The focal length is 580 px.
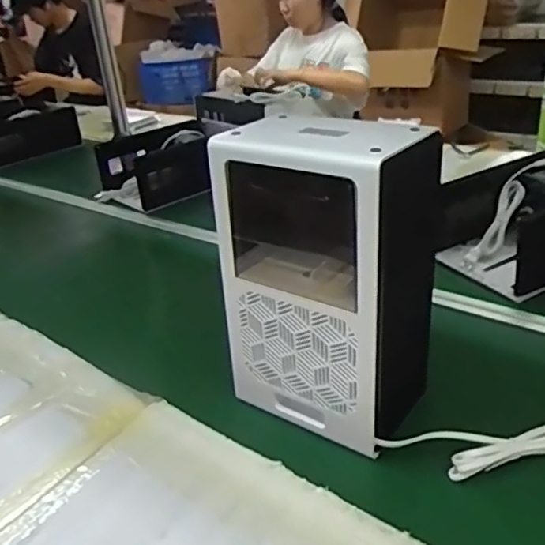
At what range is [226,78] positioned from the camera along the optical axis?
2.11 m

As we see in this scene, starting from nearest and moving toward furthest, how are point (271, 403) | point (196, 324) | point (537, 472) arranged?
point (537, 472), point (271, 403), point (196, 324)

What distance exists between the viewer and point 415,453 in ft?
2.11

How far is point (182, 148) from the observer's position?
1.42 metres

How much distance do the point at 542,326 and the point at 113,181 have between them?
44.38 inches

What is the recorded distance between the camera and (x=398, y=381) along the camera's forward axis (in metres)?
0.74

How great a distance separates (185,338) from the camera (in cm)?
163.4

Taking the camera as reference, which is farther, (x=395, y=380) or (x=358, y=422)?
(x=395, y=380)

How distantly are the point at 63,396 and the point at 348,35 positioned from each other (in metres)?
1.68

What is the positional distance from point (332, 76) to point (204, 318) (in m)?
0.88

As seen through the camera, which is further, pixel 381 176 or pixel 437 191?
pixel 437 191

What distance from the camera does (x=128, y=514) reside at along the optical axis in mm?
604

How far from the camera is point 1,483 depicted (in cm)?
65.5

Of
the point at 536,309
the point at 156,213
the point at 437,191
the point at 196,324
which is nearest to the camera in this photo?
the point at 536,309

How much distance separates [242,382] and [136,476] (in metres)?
0.17

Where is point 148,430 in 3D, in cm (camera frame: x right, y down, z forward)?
(-15.1, 19.3, 70.3)

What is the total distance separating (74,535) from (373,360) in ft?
1.16

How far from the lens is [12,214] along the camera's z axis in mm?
1517

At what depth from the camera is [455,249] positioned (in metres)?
1.06

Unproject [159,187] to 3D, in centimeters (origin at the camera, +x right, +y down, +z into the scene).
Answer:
(-28.1, -21.2, 143.9)

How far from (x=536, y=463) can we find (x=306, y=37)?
6.089 feet

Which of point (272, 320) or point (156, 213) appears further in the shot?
point (156, 213)

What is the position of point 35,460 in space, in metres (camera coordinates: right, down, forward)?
(-0.278, 0.221, 0.679)
